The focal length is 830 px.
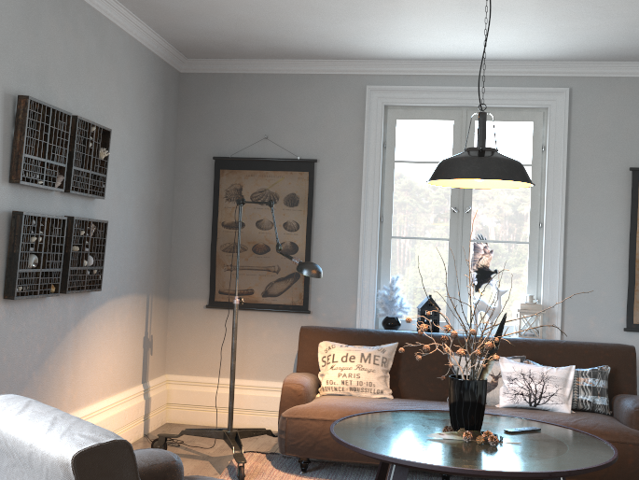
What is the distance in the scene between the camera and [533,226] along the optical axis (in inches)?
234

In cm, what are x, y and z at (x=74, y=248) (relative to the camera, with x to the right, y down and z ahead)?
(-132, 5, 441)

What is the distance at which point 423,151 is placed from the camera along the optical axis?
6071 mm

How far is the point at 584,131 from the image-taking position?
19.3 ft

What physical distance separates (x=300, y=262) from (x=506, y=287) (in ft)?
6.43

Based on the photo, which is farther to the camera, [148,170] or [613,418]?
[148,170]

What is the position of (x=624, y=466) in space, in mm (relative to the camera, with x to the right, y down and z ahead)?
(1643, 1219, 4497)

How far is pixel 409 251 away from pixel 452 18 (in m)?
1.82

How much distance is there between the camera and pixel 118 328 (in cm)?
527

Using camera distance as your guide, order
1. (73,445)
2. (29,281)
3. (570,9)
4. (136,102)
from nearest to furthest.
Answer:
(73,445) → (29,281) → (570,9) → (136,102)

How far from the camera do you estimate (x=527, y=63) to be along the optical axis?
5874mm

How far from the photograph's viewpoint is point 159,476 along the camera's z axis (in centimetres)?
294

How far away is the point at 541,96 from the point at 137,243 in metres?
3.01

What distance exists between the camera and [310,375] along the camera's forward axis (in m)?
5.30

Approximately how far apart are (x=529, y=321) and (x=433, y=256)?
0.82 meters

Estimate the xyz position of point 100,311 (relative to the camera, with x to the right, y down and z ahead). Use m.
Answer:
(-1.32, 0.43, 4.97)

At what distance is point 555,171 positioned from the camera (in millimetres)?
5877

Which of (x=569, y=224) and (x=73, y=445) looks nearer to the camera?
(x=73, y=445)

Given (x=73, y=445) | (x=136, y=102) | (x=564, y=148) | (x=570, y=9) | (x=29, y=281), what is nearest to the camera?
(x=73, y=445)

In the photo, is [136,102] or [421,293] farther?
[421,293]

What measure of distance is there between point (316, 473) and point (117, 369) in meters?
1.45

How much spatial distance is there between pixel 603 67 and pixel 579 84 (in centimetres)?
19

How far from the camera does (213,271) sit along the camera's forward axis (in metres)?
6.19
